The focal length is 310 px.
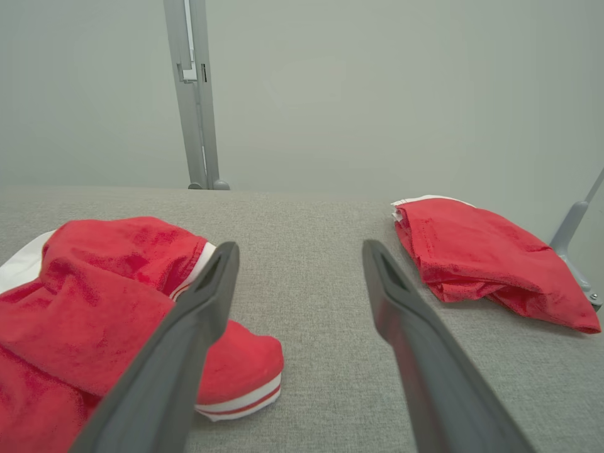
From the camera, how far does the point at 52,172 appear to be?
681 mm

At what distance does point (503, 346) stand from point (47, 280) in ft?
1.046

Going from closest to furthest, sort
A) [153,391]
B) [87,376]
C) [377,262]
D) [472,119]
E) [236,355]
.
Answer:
[153,391] → [377,262] → [87,376] → [236,355] → [472,119]

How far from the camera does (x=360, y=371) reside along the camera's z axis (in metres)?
0.219

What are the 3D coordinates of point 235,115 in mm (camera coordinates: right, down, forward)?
(-141, -237, 651)

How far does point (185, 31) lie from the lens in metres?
0.558

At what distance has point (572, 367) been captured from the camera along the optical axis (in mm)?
242

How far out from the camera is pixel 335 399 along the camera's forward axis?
20.1 cm

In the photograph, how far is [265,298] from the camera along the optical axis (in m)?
0.263

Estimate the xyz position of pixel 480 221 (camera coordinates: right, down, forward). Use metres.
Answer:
(0.191, -0.006, 0.338)

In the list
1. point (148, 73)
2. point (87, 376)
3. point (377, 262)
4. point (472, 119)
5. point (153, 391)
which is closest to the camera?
point (153, 391)

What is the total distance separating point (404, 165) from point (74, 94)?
72.8 centimetres

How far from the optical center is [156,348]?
68 millimetres

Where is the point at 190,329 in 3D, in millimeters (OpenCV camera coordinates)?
(-27, 25, 75)

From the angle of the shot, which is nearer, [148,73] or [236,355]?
[236,355]

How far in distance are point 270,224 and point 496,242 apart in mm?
232

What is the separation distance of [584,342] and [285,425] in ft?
0.871

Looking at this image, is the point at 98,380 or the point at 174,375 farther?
the point at 98,380

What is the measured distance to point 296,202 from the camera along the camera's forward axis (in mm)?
420

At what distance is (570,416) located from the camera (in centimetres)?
21.0

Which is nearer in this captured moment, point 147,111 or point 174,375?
point 174,375

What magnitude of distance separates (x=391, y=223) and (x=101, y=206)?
14.08 inches

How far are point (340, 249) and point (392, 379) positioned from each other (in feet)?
0.468
